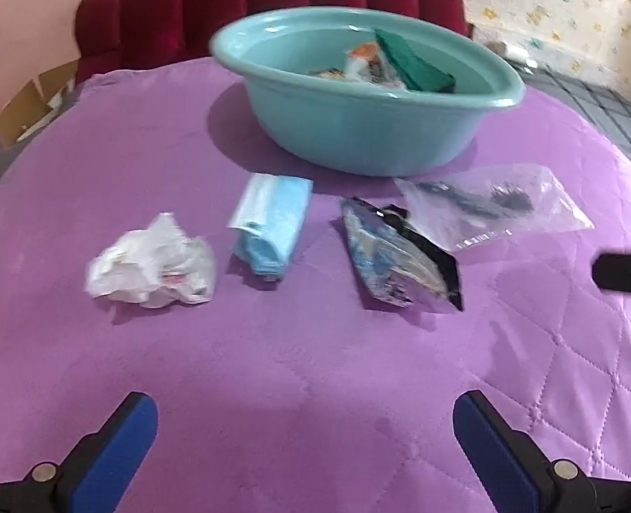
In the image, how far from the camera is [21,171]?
0.272 m

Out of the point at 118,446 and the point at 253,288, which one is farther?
the point at 253,288

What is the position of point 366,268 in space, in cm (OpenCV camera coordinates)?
(3.0, 0.7, 20.9)

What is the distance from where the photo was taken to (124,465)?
74 mm

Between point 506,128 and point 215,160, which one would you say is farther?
point 506,128

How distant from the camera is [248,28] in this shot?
0.296 meters

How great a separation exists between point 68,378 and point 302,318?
14.6 cm

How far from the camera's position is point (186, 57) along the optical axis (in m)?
0.874

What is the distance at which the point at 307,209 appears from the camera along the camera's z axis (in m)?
0.256

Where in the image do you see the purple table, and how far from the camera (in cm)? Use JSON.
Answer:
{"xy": [309, 355], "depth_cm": 18.7}

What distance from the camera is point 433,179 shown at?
28.7 centimetres

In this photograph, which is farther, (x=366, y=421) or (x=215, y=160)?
(x=215, y=160)

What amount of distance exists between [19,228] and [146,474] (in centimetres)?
23.6

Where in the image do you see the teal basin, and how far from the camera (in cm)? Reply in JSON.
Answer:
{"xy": [367, 124], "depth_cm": 21.9}

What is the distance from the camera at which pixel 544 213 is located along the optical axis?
0.808ft

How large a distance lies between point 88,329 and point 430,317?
0.211m

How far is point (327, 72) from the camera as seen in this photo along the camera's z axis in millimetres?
339

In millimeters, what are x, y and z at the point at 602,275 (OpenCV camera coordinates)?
(129, 4, 122)

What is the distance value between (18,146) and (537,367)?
54.4 centimetres
